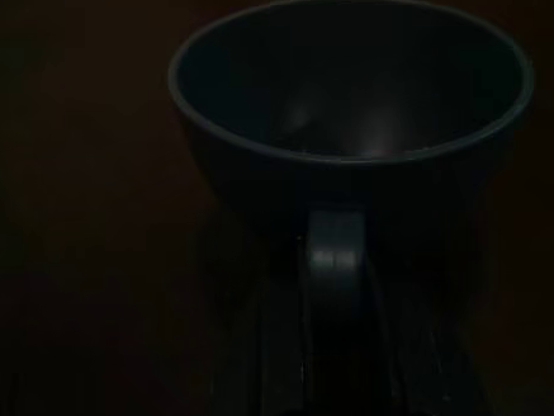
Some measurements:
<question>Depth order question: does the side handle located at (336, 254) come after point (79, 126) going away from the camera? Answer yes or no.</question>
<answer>no</answer>
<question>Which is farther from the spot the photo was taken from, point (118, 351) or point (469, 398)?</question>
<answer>point (118, 351)</answer>
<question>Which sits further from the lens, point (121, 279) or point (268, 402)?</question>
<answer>point (121, 279)</answer>
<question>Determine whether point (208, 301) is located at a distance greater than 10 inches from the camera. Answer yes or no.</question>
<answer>no</answer>
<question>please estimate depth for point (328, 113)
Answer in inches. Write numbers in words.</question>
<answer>seven inches</answer>
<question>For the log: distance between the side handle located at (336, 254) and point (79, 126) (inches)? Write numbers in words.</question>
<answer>eight inches</answer>
